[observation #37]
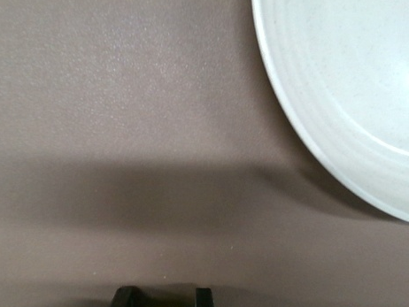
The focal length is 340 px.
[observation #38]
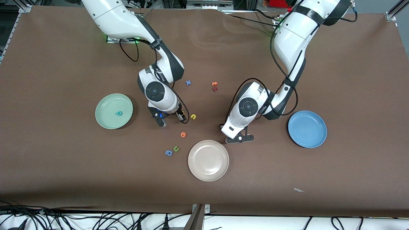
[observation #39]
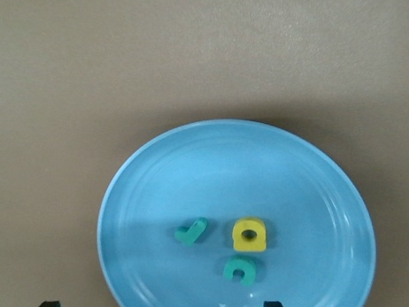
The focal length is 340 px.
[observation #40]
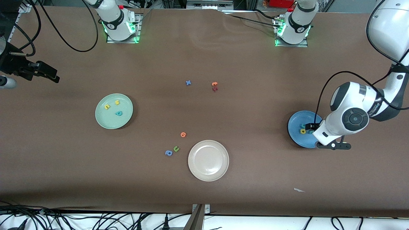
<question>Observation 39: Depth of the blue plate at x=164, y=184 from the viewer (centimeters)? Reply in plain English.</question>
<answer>About 25.3 cm from the camera.</answer>
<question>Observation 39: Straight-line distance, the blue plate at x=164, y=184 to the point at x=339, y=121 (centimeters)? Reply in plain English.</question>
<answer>Just about 12.8 cm.</answer>
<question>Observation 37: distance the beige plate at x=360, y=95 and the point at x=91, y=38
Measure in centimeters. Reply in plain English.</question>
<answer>Straight line: 11.8 cm.</answer>
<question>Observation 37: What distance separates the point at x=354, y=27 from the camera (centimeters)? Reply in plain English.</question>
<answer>The point at x=354, y=27 sits about 15.3 cm away.</answer>
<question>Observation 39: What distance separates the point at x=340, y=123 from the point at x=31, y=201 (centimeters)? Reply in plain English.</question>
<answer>Approximately 25.0 cm.</answer>
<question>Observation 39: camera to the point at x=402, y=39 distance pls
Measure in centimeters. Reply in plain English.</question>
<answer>Somewhere near 21.9 cm.</answer>
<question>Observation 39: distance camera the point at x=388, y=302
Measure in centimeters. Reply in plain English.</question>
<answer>It's about 25.5 cm away.</answer>
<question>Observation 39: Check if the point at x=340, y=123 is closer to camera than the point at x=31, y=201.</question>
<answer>yes</answer>
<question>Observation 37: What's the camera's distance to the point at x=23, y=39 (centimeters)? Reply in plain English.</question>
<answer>It's roughly 14.3 cm from the lens.</answer>
